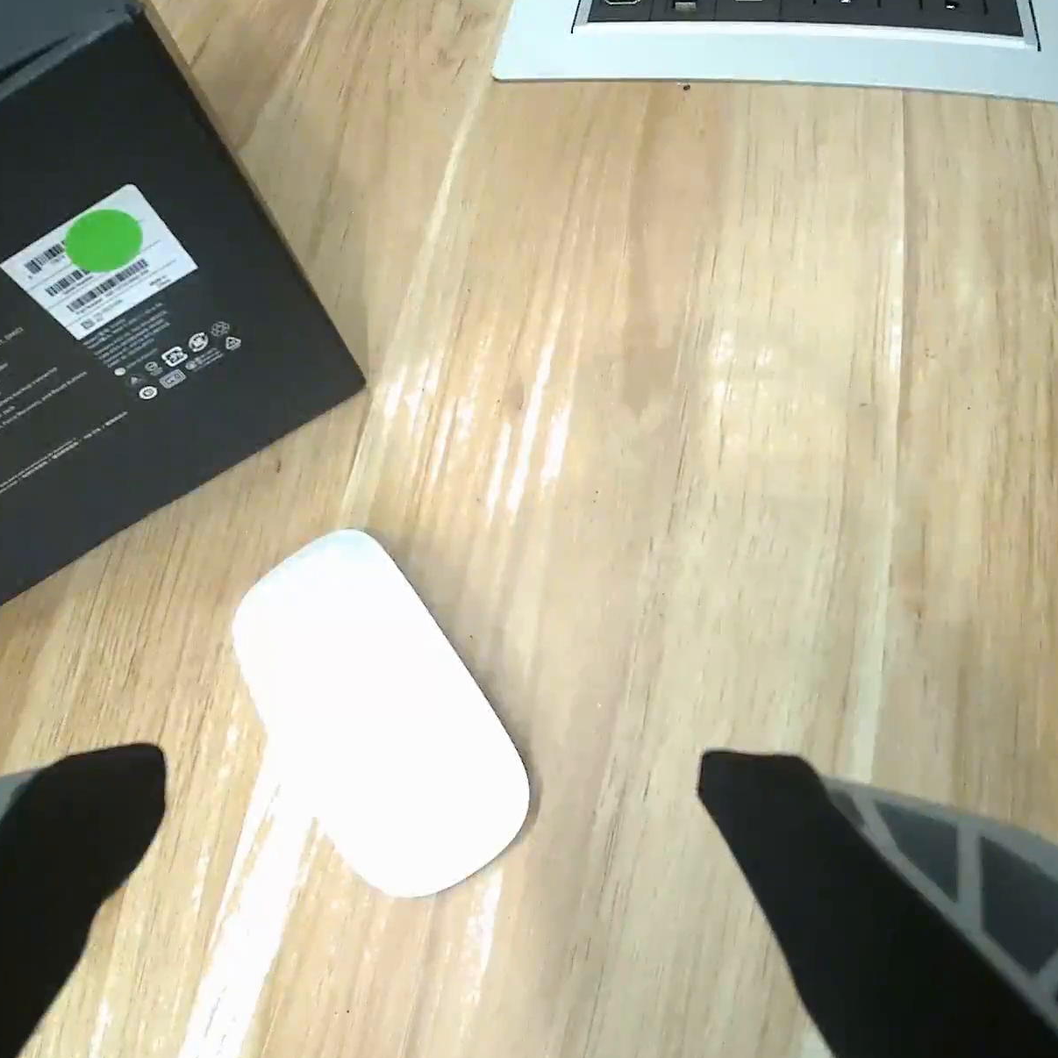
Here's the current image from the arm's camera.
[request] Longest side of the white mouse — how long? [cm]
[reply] 11.2 cm.
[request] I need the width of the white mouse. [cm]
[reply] 6.6 cm.
